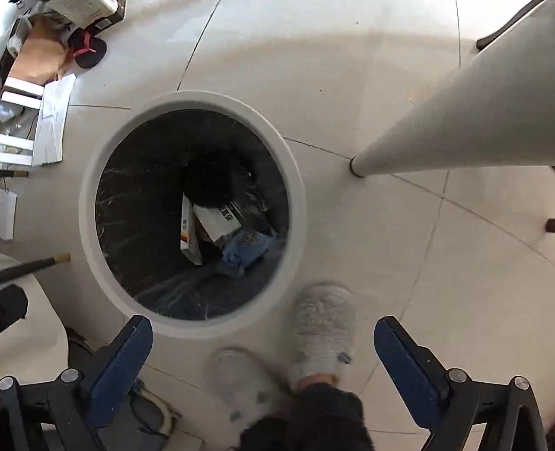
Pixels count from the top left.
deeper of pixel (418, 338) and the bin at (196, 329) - pixel (418, 338)
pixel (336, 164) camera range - 48.5 cm
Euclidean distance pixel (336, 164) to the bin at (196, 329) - 37.5 cm
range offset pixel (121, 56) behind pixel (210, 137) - 18.6 cm
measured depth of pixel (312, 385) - 40.4 cm
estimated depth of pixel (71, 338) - 54.9 cm
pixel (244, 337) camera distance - 51.7 cm
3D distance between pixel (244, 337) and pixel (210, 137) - 39.8 cm
